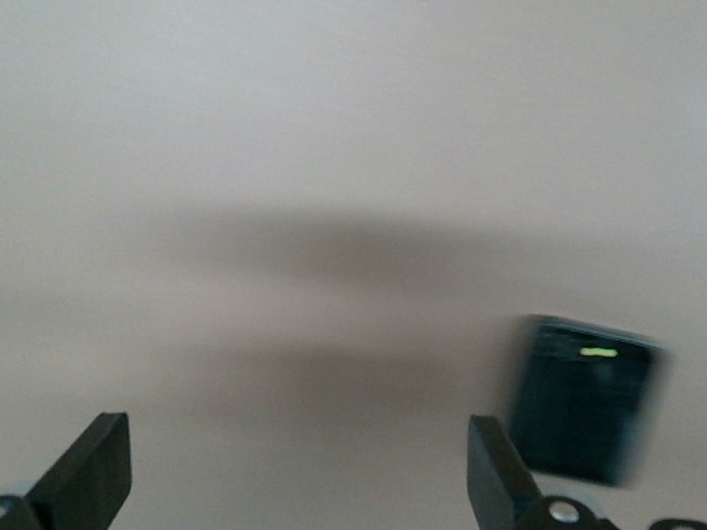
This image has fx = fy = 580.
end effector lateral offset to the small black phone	right 134 mm
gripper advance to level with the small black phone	125 mm
